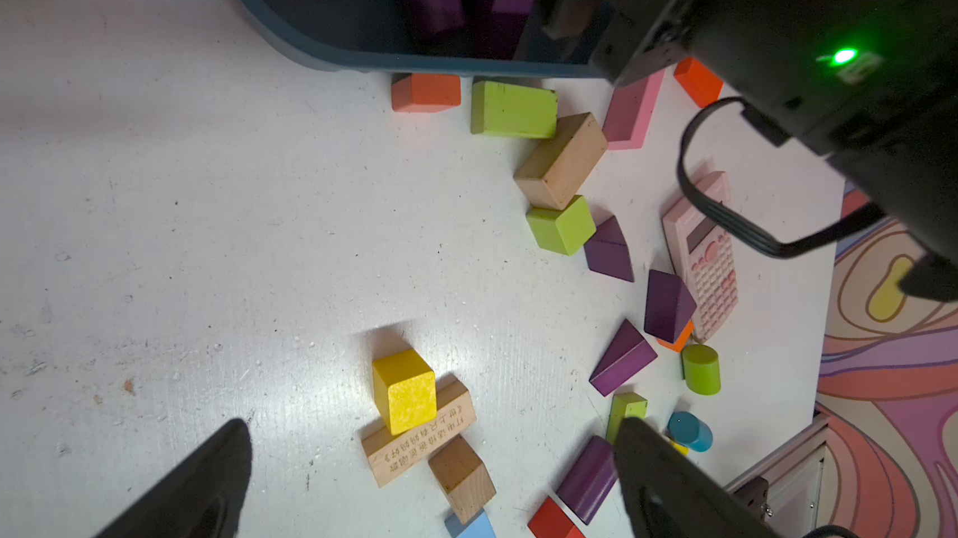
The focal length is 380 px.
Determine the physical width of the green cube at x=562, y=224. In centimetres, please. ~4.1 centimetres
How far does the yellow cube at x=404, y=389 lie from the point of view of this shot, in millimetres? ~211 millimetres
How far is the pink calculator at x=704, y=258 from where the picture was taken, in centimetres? ~35.3 centimetres
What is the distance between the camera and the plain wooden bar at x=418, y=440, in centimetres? ~23.7 centimetres
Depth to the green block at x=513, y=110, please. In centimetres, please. ~23.7 centimetres
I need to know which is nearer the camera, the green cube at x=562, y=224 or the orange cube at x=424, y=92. The orange cube
